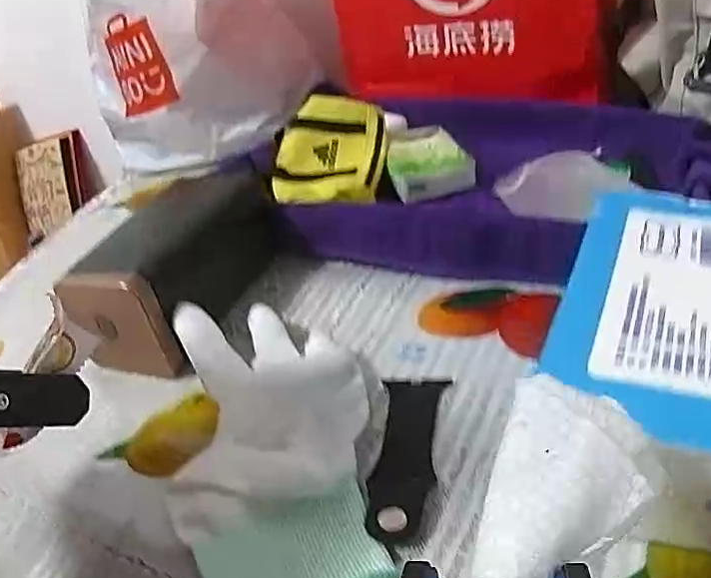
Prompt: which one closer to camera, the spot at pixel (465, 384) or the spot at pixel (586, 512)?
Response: the spot at pixel (586, 512)

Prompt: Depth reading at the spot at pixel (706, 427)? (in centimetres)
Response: around 15.5 centimetres

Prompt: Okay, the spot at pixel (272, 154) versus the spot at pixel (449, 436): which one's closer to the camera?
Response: the spot at pixel (449, 436)

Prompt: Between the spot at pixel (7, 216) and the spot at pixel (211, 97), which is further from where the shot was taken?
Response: the spot at pixel (7, 216)

